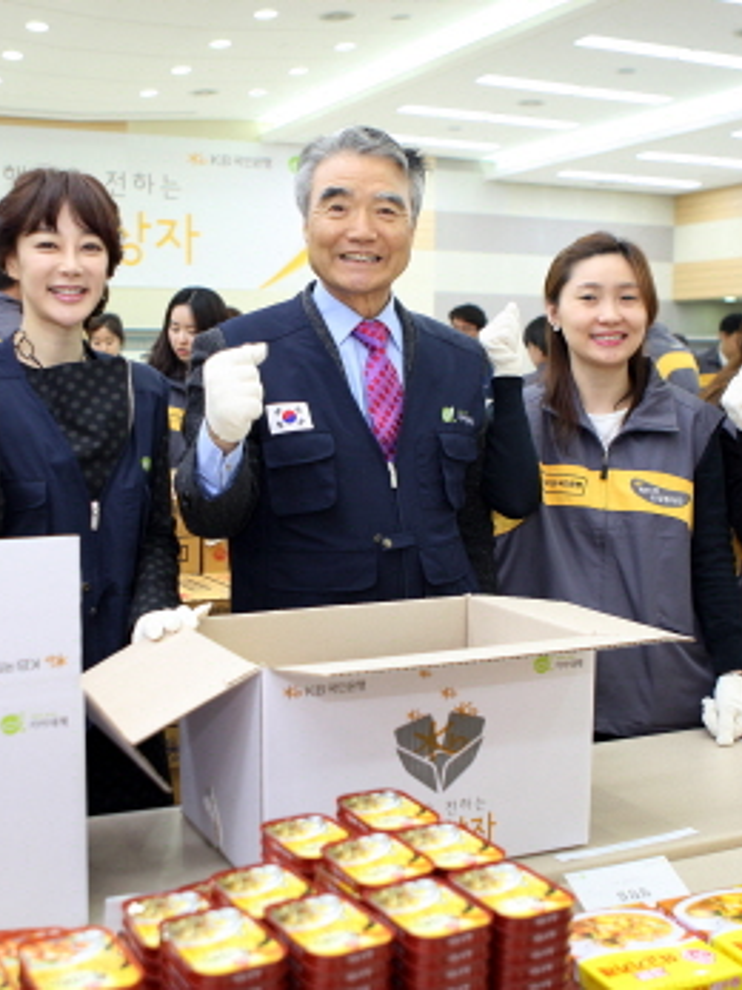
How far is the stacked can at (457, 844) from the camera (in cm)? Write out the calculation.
Endpoints: (396, 833), (505, 856)
True size ≈ 10.3 cm
Apparent size = √((505 − 396)² + (856 − 833)²) = 111 px
Focal length ≈ 1080 px
Depth = focal length × true size ÷ apparent size = 1080 × 10.3 ÷ 111 = 100.2 cm
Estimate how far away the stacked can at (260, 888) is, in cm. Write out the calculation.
Endpoints: (217, 903), (300, 876)
True size ≈ 7.7 cm
Apparent size = √((300 − 217)² + (903 − 876)²) = 87 px
Depth = focal length × true size ÷ apparent size = 1080 × 7.7 ÷ 87 = 95.6 cm
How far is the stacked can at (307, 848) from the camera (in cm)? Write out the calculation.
Endpoints: (261, 833), (350, 833)
True size ≈ 8.6 cm
Apparent size = 350 − 261 = 89 px
Depth = focal length × true size ÷ apparent size = 1080 × 8.6 ÷ 89 = 104.4 cm
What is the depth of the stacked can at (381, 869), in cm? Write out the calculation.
Endpoints: (319, 883), (414, 849)
True size ≈ 8.9 cm
Apparent size = √((414 − 319)² + (883 − 849)²) = 101 px
Depth = focal length × true size ÷ apparent size = 1080 × 8.9 ÷ 101 = 95.2 cm
